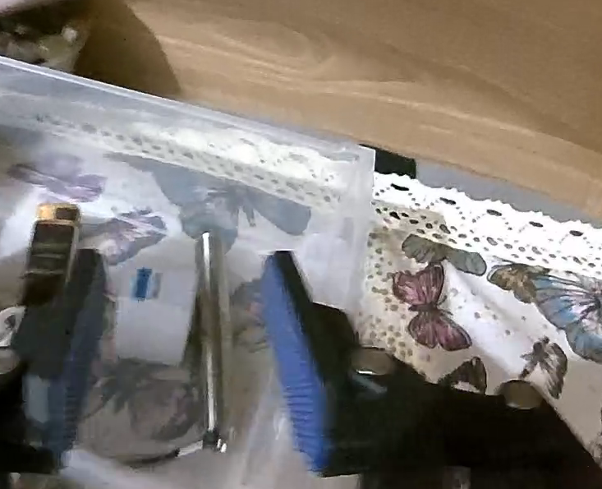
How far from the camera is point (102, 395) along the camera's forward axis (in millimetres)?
197

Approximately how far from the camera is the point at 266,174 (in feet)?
0.975

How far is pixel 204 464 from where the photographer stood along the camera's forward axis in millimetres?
191

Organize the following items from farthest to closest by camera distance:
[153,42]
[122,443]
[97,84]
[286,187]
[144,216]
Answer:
[153,42]
[286,187]
[144,216]
[97,84]
[122,443]

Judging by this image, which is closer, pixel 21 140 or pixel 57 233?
pixel 57 233

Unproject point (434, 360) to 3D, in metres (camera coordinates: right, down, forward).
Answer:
(0.068, 0.059, 0.246)

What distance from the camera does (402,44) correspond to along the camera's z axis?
31.0cm

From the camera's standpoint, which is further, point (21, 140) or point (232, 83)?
point (232, 83)

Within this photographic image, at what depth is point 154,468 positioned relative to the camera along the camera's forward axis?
18.4 cm

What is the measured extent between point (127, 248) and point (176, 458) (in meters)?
0.110

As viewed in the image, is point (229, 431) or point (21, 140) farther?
point (21, 140)

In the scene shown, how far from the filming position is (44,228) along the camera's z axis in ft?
0.751

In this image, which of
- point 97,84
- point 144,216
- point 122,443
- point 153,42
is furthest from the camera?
point 153,42

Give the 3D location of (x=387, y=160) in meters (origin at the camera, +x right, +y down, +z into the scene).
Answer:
(0.057, -0.052, 0.325)

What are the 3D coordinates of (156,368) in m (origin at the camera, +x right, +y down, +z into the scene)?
(-0.060, 0.056, 0.211)

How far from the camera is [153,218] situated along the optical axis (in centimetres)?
26.3

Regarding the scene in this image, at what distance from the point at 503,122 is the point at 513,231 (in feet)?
0.277

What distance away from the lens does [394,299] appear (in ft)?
0.862

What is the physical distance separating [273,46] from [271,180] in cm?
9.7

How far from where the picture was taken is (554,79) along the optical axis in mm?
307

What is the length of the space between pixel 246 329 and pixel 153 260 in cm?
5.9

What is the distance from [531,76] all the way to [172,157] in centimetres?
24.5
